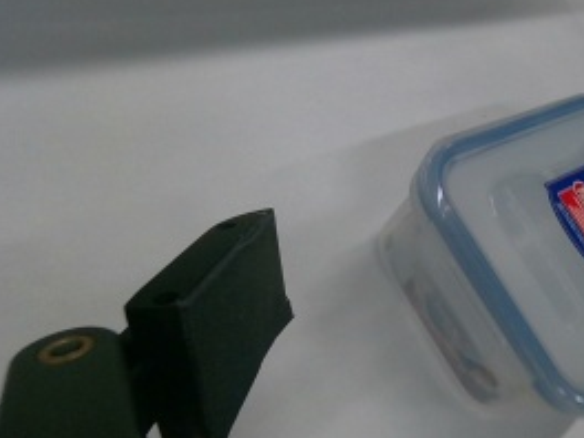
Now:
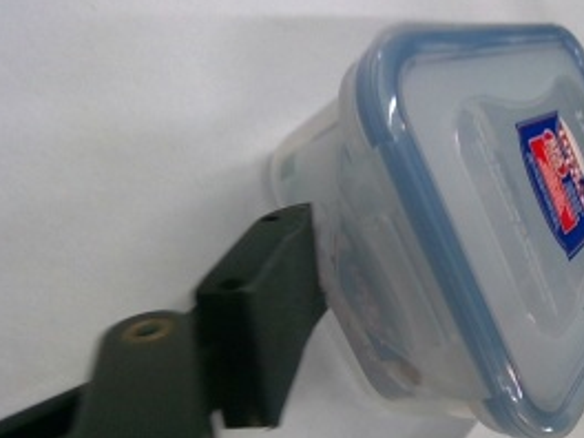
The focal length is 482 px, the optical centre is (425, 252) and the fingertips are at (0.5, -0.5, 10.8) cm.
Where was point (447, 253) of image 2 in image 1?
[489, 285]
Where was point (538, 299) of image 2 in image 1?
[574, 312]
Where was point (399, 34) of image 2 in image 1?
[443, 144]
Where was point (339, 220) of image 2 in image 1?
[423, 273]
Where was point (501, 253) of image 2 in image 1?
[535, 280]
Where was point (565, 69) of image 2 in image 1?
out of view
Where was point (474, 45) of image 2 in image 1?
[504, 135]
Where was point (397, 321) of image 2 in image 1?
[468, 338]
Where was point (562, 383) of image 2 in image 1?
out of view
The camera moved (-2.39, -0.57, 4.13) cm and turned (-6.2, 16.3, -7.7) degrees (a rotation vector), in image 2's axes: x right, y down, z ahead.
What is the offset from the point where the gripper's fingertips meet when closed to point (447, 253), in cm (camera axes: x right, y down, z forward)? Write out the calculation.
Match in image 1: (489, 285)
Lens distortion: small
With the camera's turn undone = (489, 285) rotated by (6.2, -16.3, 7.7) degrees = (350, 232)
Shift in x = 350 - 447 = -97 px
Pixels from centre = 350 - 425 = -75 px
Depth = (focal length * move right - pixels from centre * move ahead) / shift = (482 * (-2.39) - (-75) * 4.13) / (-97) = (-1151.98 - (-309.75)) / (-97) = -842.23 / (-97) = 8.7 cm
Right of the camera = (x - centre x) * depth / focal length = (447 - 425) * 8.7 / 482 = 0.4 cm
Down from the camera = (y - centre y) * depth / focal length = (253 - 252) * 8.7 / 482 = 0.0 cm
Offset = (right, down, depth) - fingertips = (0.4, 0.0, 8.7) - (0.5, -0.5, 10.8) = (-0.1, 0.5, -2.1) cm
If I closed now, would that point be between the fingertips? yes
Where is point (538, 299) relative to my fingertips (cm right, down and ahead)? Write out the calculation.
Match in image 1: (574, 312)
Lens distortion: small
With the camera's turn undone = (574, 312) rotated by (6.2, -16.3, 7.7) degrees = (427, 267)
Shift in x = 427 - 538 = -111 px
Pixels from centre = 427 - 425 = 2 px
Depth = (focal length * move right - pixels from centre * move ahead) / shift = (482 * (-2.39) - 2 * 4.13) / (-111) = (-1151.98 - 8.26) / (-111) = -1160.24 / (-111) = 10.5 cm
Right of the camera = (x - centre x) * depth / focal length = (538 - 425) * 10.5 / 482 = 2.5 cm
Down from the camera = (y - centre y) * depth / focal length = (299 - 252) * 10.5 / 482 = 1.0 cm
Offset = (right, down, depth) - fingertips = (2.5, 1.0, 10.5) - (0.5, -0.5, 10.8) = (2.0, 1.5, -0.3) cm
If I closed now, would that point be between the fingertips? maybe
